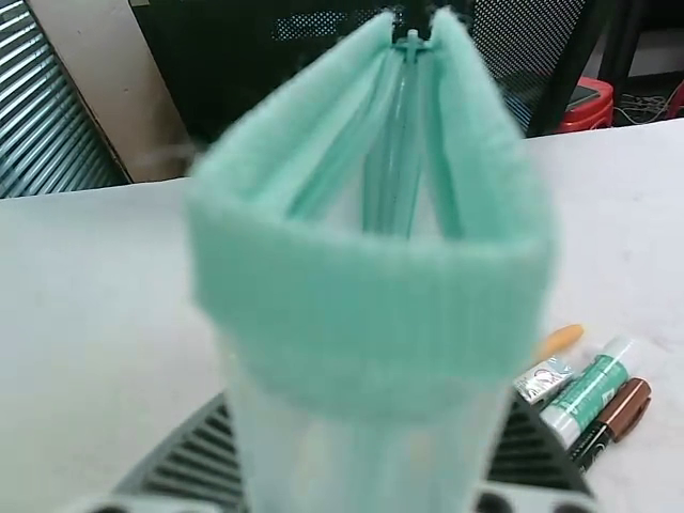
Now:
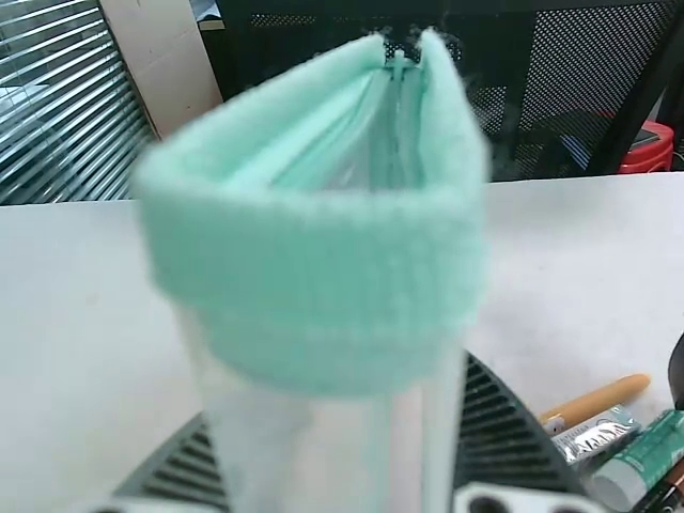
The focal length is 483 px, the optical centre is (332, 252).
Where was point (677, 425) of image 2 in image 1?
[606, 369]
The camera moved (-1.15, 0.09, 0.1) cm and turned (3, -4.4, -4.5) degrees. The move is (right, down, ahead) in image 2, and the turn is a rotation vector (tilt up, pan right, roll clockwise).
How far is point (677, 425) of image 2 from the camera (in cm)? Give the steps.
Match in image 1: (606, 369)
Lens distortion: small
With the camera's turn undone = (606, 369) rotated by (-3, 4.4, 4.5) degrees = (650, 427)
Disparity in x = 650 − 677 = -27 px
Pixels from centre = 650 − 332 = 318 px
Depth = (focal length × move right − pixels from centre × move ahead) / disparity = (483 × (-1.15) − 318 × 0.1) / (-27) = (-555.45 − 31.8) / (-27) = -587.25 / (-27) = 21.8 cm
